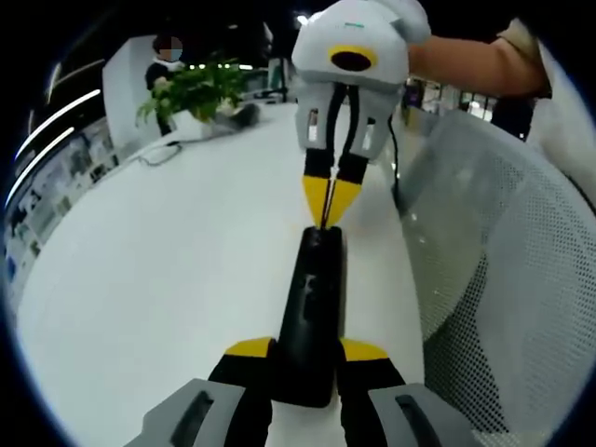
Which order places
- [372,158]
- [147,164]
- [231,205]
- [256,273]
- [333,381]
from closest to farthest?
1. [333,381]
2. [372,158]
3. [256,273]
4. [231,205]
5. [147,164]

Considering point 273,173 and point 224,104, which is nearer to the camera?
point 273,173

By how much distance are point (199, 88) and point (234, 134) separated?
20.8 centimetres

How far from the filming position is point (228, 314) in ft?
0.463

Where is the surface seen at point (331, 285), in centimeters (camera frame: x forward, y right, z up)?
(14.5, 1.8, -3.4)

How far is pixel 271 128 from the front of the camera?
56.0 cm

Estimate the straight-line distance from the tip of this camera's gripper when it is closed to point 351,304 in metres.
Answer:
0.043

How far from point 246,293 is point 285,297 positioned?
3.4 centimetres

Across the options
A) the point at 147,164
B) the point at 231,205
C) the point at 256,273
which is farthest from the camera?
the point at 147,164

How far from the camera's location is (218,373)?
0.216 feet

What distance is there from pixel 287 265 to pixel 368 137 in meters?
0.130

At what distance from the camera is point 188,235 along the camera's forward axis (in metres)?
0.207

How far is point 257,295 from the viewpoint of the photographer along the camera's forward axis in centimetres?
15.4

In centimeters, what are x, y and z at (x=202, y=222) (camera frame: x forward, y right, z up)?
(22.3, -13.4, 2.3)

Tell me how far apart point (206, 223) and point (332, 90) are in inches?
7.92

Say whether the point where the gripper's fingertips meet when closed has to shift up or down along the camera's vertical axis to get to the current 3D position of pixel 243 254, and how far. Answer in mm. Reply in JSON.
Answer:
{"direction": "up", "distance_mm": 37}

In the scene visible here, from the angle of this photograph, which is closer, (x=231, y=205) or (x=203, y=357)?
(x=203, y=357)

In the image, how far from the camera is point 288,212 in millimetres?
232

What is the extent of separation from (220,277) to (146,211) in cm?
22.9

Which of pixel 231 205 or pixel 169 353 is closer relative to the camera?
pixel 169 353

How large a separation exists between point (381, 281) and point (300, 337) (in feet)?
0.283

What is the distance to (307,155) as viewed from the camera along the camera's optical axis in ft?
0.485

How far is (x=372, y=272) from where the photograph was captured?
0.168 meters

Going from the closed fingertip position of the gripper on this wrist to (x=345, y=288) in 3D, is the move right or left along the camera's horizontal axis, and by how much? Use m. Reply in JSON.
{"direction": "right", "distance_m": 0.034}

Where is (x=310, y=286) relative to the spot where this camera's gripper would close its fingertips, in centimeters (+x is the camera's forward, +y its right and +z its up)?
(1.8, 0.4, 1.7)

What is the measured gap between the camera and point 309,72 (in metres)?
0.107

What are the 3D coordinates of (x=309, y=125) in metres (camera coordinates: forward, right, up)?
(0.140, 0.001, 0.093)
